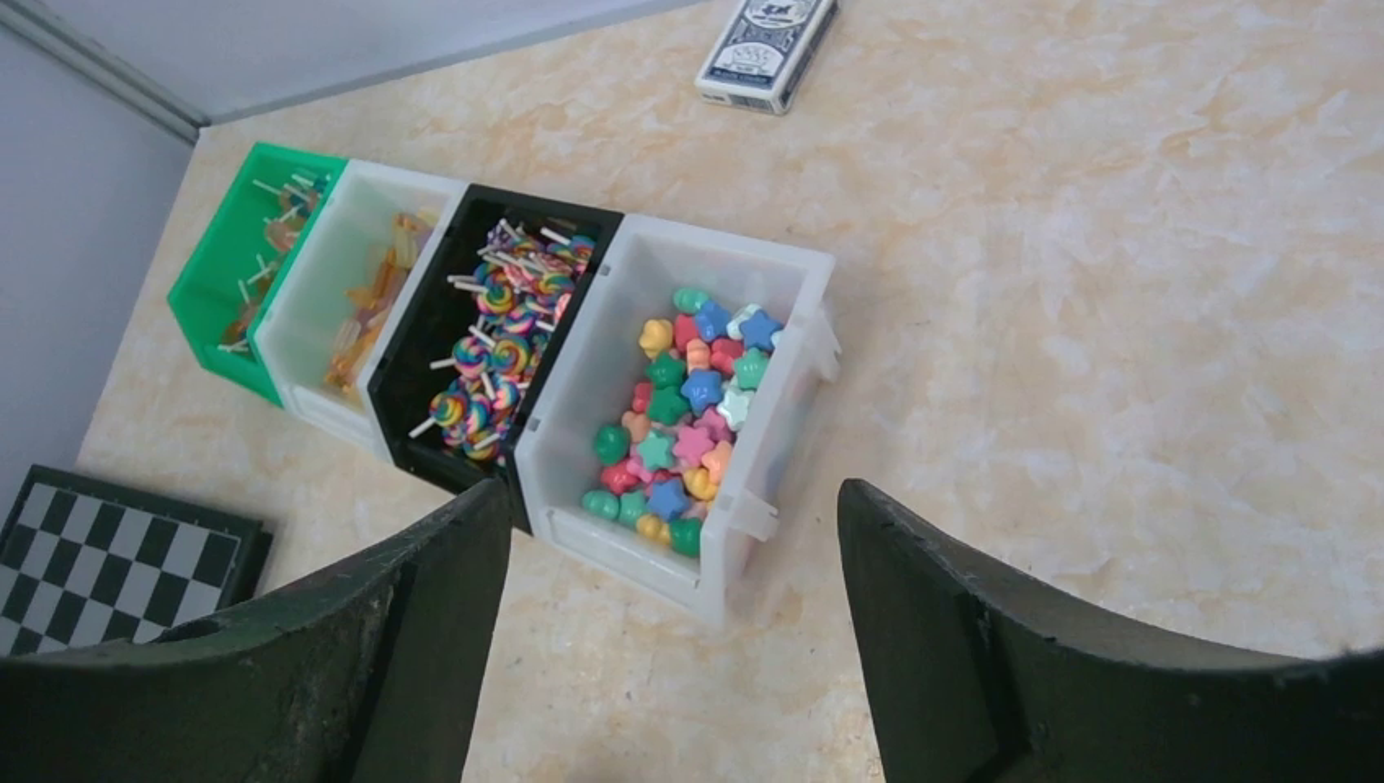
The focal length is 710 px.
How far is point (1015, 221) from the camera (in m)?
0.381
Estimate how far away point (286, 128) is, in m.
0.688
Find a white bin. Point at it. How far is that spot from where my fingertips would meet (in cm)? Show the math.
Where the fingertips would meet: at (673, 494), depth: about 14.9 cm
White bin: at (665, 256), depth: about 39.1 cm
Ahead = object depth - fingertip depth = 39.1 - 14.9 = 24.2 cm
Right of the fingertips: about -1.1 cm
Down from the fingertips: about -9.8 cm
Total distance = sqrt(ahead^2 + right^2 + down^2) = sqrt(24.2^2 + (-1.1)^2 + (-9.8)^2) = 26.1 cm
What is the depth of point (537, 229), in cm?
43.8
